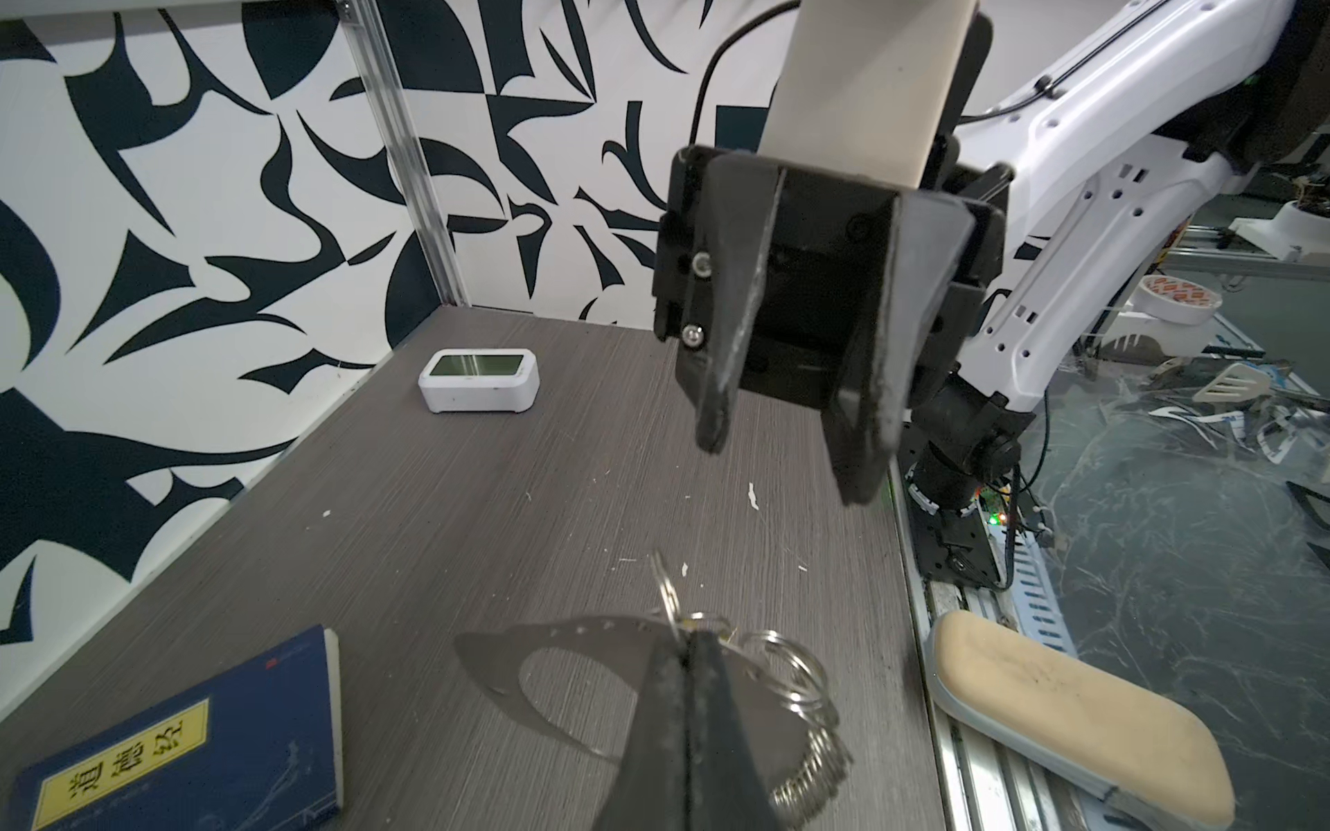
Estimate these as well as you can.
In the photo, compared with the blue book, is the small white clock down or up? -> up
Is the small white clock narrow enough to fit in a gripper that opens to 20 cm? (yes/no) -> yes
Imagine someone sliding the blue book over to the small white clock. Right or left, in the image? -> right
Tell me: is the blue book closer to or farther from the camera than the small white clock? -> closer
